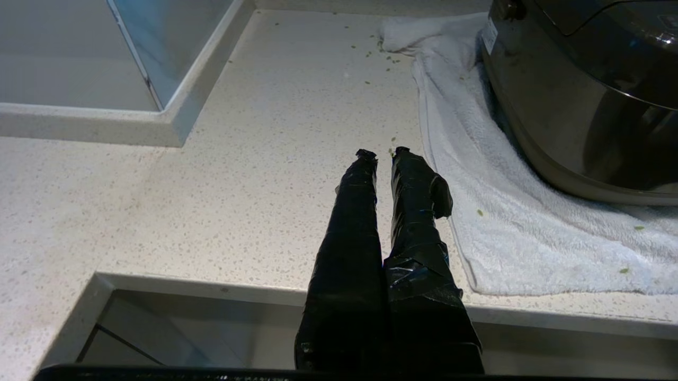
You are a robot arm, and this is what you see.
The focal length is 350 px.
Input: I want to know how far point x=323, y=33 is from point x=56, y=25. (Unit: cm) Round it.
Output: About 41 centimetres.
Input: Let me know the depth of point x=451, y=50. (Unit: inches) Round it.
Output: About 23 inches.
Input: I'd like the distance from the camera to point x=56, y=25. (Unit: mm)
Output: About 339 millimetres.
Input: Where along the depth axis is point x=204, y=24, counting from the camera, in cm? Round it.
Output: About 51 centimetres.
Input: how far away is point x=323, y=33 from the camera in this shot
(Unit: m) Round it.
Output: About 0.64 metres.
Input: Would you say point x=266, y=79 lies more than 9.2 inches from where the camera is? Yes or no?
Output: Yes.
